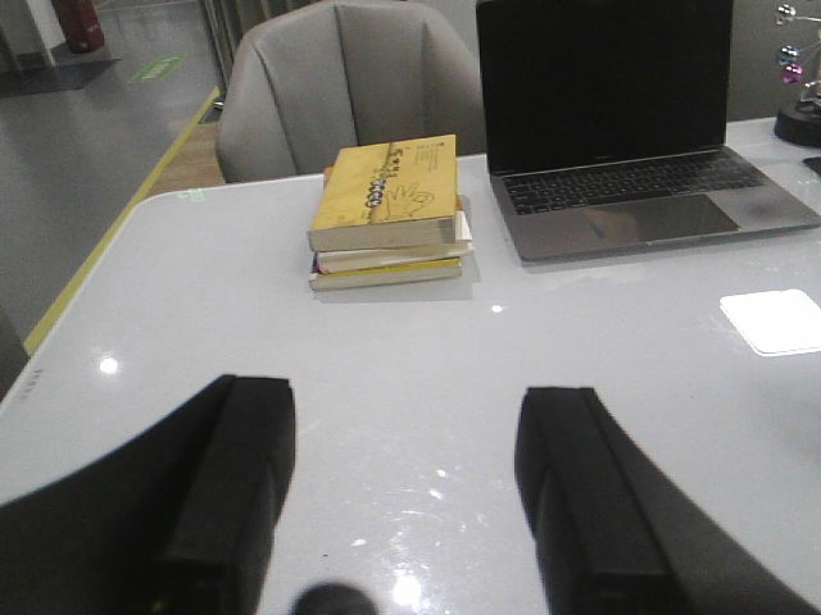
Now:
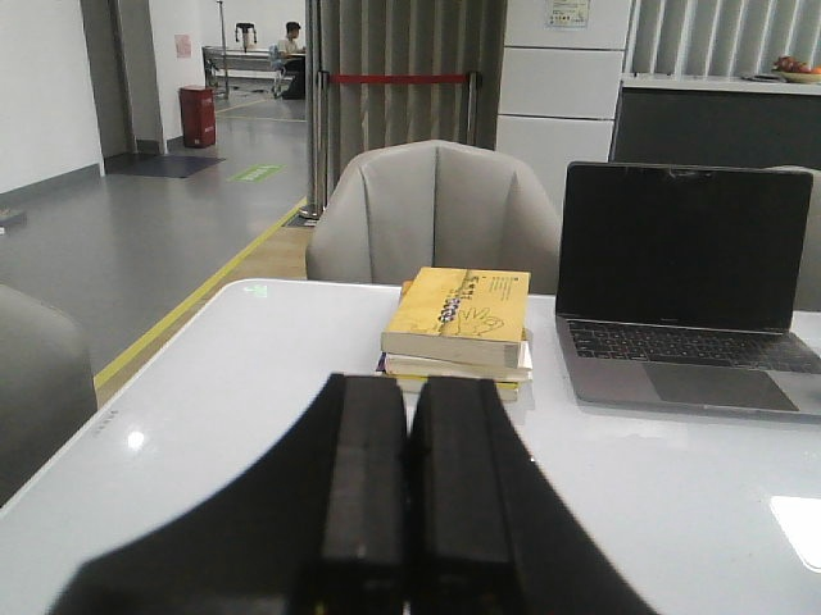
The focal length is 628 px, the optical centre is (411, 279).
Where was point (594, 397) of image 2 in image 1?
[539, 256]
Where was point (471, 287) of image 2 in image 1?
[396, 162]
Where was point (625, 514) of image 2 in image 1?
[581, 369]
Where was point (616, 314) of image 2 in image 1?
[551, 161]
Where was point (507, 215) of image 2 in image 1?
[424, 72]
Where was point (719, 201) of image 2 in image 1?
[642, 18]
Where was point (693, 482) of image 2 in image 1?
[644, 322]
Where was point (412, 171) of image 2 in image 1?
[312, 38]
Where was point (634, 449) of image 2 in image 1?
[583, 300]
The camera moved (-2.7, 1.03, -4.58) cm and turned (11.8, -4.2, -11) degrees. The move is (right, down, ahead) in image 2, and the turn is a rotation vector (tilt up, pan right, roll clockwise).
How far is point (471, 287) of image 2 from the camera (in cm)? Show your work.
In image 1: (396, 162)
Lens distortion: small
With the camera's turn undone = (396, 162) rotated by (-11.8, 4.2, 11) degrees = (452, 296)
Shift in x = 452 − 471 = -19 px
Pixels from centre = 452 − 411 = 41 px
Depth = (focal length × move right − pixels from centre × move ahead) / shift = (628 × (-2.7) − 41 × (-4.58)) / (-19) = (-1695.6 − (-187.78)) / (-19) = -1507.82 / (-19) = 79.4 cm
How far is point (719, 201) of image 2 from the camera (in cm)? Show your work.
In image 1: (642, 18)
Lens distortion: small
With the camera's turn undone = (642, 18) rotated by (-11.8, 4.2, 11) degrees = (714, 204)
Shift in x = 714 − 719 = -5 px, too small to triangulate
Depth ≈ 80.1 cm
